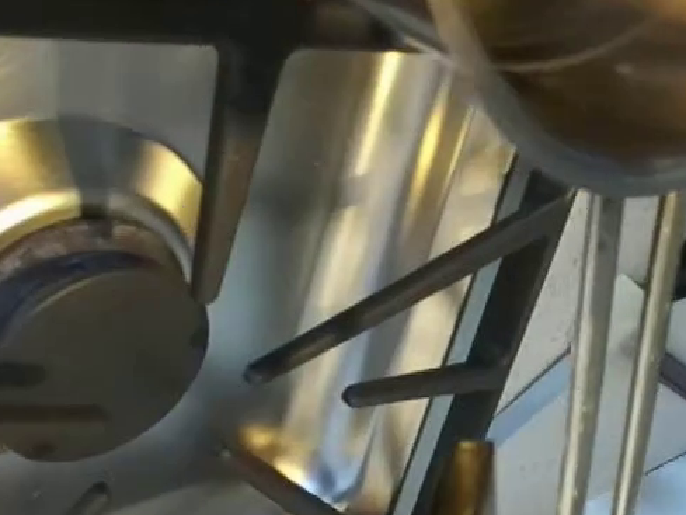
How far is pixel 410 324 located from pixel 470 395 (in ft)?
0.119

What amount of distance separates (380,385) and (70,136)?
0.117m

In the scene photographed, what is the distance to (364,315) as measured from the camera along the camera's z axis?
0.317 metres

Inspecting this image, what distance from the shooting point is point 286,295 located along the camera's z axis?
0.382m

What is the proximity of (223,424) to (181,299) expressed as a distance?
0.094 m

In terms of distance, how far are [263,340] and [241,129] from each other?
146mm

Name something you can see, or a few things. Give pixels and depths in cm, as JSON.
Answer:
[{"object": "loop handle", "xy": [585, 382], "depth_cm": 21.0}]

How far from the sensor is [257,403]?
0.401 metres

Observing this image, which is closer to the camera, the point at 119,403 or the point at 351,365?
the point at 119,403

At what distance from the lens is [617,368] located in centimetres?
54.6

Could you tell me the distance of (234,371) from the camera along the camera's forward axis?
1.266 feet

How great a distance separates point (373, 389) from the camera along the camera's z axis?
339 millimetres

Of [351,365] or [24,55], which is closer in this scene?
[24,55]

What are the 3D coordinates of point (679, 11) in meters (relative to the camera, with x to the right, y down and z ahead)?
(0.073, -0.054, 0.220)

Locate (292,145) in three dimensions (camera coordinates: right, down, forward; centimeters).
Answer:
(-1.5, -3.5, 34.6)

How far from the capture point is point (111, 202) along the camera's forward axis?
31.8 centimetres

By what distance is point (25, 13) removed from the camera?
8.20 inches

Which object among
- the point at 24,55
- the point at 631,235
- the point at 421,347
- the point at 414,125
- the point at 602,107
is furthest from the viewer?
the point at 631,235
